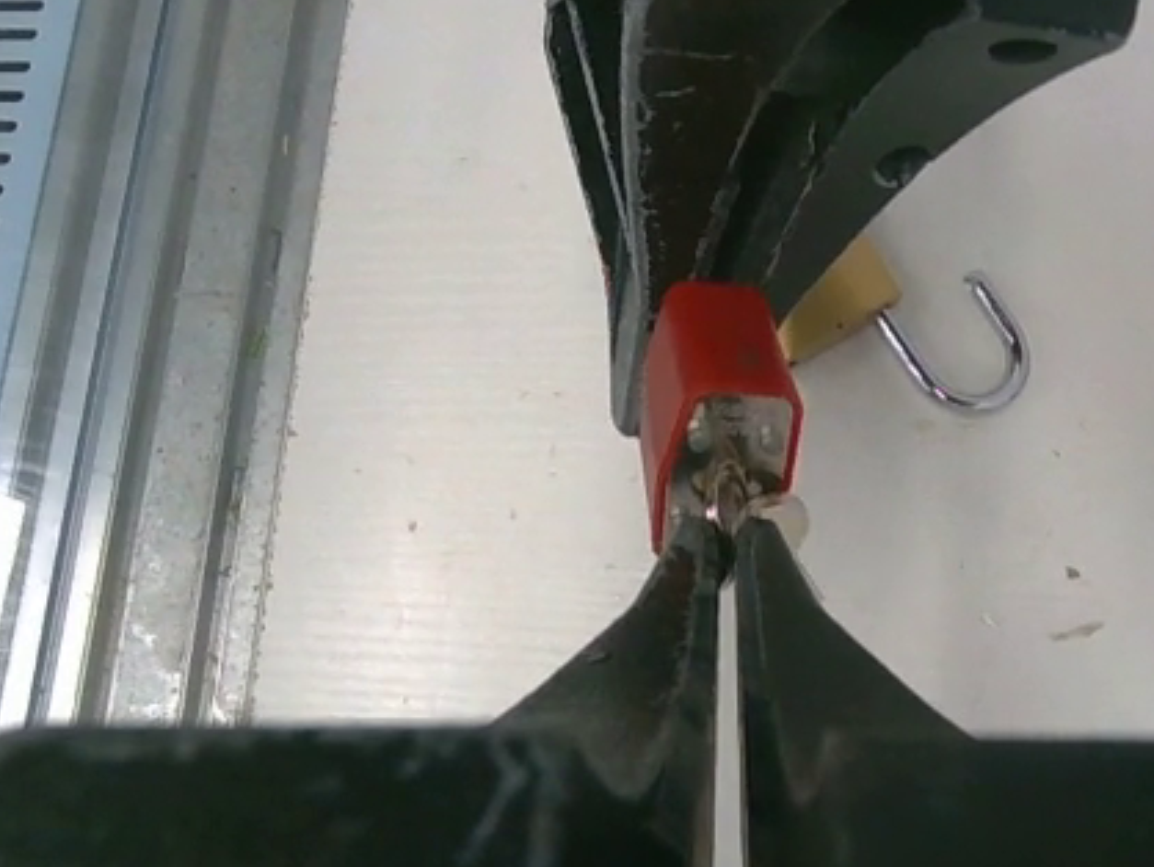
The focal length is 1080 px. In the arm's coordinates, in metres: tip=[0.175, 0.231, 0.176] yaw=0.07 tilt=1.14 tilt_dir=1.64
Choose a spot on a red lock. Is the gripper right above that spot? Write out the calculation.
Red lock: pixel (716, 360)
Where the gripper would land: (732, 626)
Offset right in the picture ≈ -0.002 m
Offset up in the picture ≈ 0.025 m
Picture right, in the arm's axes = (cos(yaw), sin(yaw)) = (cos(0.07), sin(0.07)) = (0.998, 0.070)
Picture up, in the arm's axes = (-sin(yaw), cos(yaw)) = (-0.070, 0.998)
Move = offset right × picture right + offset up × picture up = -0.002 × (0.998, 0.070) + 0.025 × (-0.070, 0.998) = (-0.004, 0.025) m
Goal = tip + move = (0.175, 0.231) + (-0.004, 0.025) = (0.171, 0.256) m
Distance to move = √((-0.004)² + 0.025²) = 0.025 m
Lined up (within 0.02 m)? 0.025 ≥ 0.02, so no
